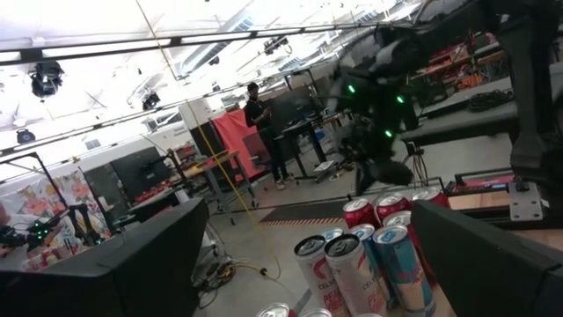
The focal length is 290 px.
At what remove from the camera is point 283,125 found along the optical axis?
182.35 inches

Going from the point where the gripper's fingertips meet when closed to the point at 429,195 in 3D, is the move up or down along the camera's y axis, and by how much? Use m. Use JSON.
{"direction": "down", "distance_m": 0.043}

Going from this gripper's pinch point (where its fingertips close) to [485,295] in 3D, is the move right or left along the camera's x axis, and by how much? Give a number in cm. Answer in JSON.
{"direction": "right", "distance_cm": 4.2}

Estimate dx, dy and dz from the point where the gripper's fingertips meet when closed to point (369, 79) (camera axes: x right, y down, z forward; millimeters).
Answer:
(127, -149, 344)

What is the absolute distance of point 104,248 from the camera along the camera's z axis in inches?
2.62

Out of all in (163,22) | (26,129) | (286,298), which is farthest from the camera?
(26,129)

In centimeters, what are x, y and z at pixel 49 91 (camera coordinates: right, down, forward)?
(-320.3, -95.6, 385.2)

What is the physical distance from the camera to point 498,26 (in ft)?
1.574

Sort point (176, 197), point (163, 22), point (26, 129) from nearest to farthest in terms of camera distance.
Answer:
1. point (176, 197)
2. point (163, 22)
3. point (26, 129)

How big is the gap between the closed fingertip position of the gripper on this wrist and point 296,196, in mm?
4176

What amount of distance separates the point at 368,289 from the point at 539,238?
1.279 feet

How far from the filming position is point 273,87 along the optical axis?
5.353 m

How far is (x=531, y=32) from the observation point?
0.468m

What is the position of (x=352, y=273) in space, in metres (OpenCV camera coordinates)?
(0.094, 0.154, 0.389)

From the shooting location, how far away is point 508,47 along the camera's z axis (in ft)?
1.642

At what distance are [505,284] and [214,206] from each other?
5.303 metres

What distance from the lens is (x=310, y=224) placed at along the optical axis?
313.5 cm

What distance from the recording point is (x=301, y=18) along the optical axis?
4.867 metres

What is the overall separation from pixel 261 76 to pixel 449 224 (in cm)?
556.0

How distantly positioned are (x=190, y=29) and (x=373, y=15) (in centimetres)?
309.7

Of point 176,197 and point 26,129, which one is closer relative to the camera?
point 176,197

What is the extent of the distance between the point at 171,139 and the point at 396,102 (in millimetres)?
5192

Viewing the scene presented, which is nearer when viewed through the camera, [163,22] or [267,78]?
[163,22]

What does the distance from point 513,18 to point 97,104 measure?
5.608 metres

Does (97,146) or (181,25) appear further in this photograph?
(97,146)

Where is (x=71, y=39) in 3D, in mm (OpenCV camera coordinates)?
(-2505, -1438, 3325)

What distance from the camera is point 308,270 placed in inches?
17.17
